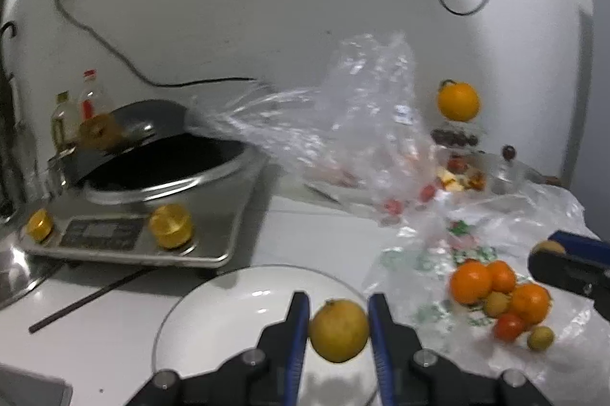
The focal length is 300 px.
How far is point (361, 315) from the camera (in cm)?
11.0
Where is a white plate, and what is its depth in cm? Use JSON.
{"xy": [222, 318], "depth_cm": 24.2}
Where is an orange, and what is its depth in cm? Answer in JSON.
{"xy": [470, 281], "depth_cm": 25.8}
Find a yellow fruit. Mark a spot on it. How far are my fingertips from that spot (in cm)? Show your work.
Where the fingertips would meet: pixel (335, 305), depth ≈ 13.1 cm
Yellow fruit: pixel (339, 329), depth ≈ 10.4 cm
Ahead = object depth − fingertip depth = 10.4 − 13.1 = -2.7 cm
Right of the fingertips ≈ 0.1 cm
Down from the fingertips ≈ 0.2 cm
Distance = √(ahead² + right² + down²) = √((-2.7)² + 0.1² + 0.2²) = 2.7 cm
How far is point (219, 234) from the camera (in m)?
0.249
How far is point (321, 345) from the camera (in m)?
0.106
